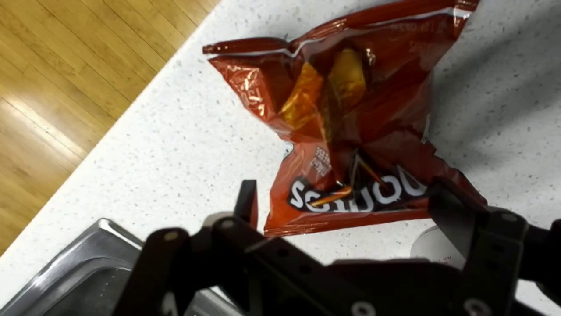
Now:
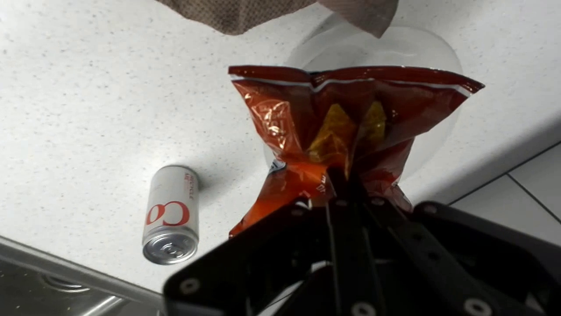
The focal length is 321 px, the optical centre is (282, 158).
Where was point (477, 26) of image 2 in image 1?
out of view
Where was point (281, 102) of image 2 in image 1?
moved
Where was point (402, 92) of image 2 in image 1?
moved
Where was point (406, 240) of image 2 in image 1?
on the gripper
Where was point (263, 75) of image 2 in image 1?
moved
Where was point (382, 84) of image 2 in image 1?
moved
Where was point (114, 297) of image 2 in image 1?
out of view
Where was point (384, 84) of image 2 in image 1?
moved
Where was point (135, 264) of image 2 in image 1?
out of view
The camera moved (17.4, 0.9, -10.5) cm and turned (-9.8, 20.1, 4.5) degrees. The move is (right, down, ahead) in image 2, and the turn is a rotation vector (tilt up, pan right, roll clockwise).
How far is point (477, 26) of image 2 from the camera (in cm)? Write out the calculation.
In image 1: out of view, so can't triangulate
Depth by eye ≈ 34.8 cm
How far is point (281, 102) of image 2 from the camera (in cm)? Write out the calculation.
In image 1: it moved, so can't triangulate
Depth by eye ≈ 14.4 cm
